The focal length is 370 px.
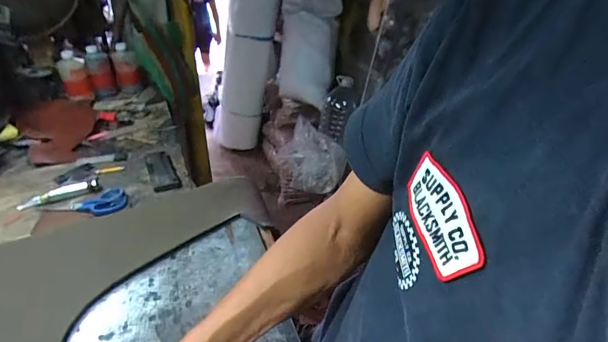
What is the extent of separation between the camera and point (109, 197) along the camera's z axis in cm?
75.0

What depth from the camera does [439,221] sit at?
0.240 meters

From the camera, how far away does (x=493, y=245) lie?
0.207 m

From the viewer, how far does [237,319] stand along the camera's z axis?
0.376 metres

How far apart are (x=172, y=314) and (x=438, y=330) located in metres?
0.413

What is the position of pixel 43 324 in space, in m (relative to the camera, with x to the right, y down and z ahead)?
(-0.522, 0.307, 0.746)

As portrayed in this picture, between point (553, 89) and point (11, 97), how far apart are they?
1.172 metres

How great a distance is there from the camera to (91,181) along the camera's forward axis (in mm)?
787

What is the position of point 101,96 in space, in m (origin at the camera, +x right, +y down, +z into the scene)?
(-0.653, -0.242, 1.203)

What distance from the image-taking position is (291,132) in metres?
2.280

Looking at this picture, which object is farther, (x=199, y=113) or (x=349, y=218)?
(x=199, y=113)

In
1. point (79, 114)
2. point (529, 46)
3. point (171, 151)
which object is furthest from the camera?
point (79, 114)

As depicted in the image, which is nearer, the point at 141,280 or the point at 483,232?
the point at 483,232

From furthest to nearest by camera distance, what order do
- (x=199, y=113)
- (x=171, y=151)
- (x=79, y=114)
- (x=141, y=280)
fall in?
(x=199, y=113) > (x=79, y=114) > (x=171, y=151) > (x=141, y=280)

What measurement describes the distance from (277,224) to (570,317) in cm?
197.3

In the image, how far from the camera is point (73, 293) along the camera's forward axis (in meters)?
0.755

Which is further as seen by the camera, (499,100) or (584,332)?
(499,100)

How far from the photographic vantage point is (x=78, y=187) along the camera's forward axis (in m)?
0.778

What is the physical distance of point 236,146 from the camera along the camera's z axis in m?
2.731

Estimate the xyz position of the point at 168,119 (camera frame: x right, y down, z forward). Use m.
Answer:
(-0.386, -0.148, 1.063)

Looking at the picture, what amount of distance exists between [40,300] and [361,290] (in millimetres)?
700

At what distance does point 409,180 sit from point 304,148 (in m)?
1.731

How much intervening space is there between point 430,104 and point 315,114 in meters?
2.009
